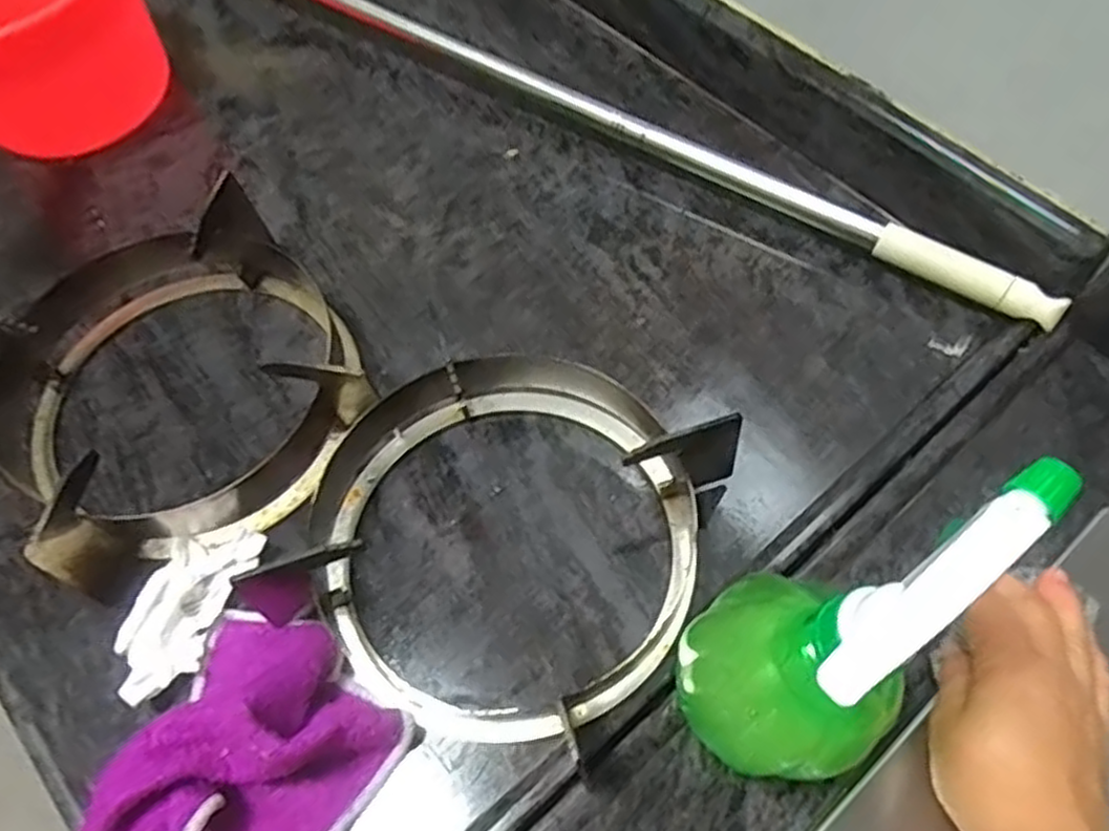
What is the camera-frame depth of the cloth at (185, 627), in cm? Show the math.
Opposite edges: (232, 536), (138, 706)
Physical size parallel to the image plane ≈ 10.2 cm
Size in the image = √((232 - 138)² + (706 - 536)²) = 194 px
Focal length ≈ 780 px
Depth = focal length × physical size / size in the image = 780 × 10.2 / 194 = 41.0 cm
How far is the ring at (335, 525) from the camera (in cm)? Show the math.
Opposite edges: (314, 490), (692, 607)
Physical size parallel to the image plane ≈ 20.3 cm
Size in the image = √((692 - 314)² + (607 - 490)²) = 396 px
Depth = focal length × physical size / size in the image = 780 × 20.3 / 396 = 40.0 cm
